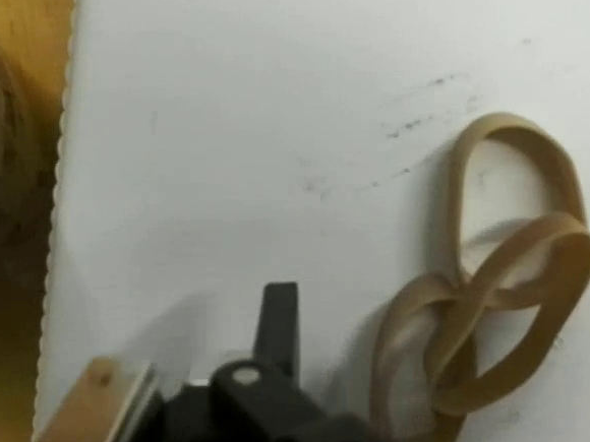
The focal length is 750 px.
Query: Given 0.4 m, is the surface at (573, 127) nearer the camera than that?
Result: Yes.
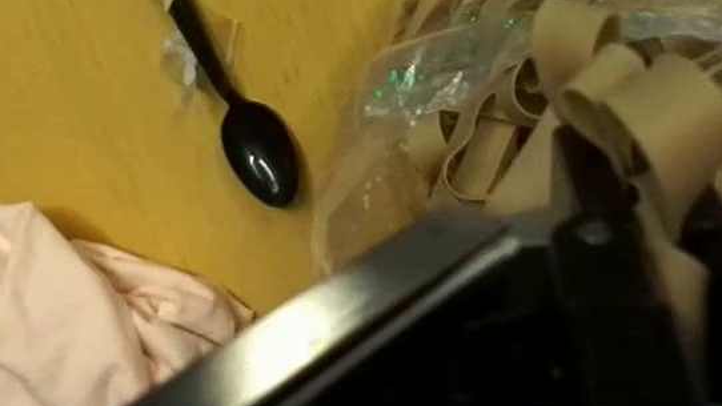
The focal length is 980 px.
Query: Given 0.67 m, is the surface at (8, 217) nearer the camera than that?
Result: Yes.
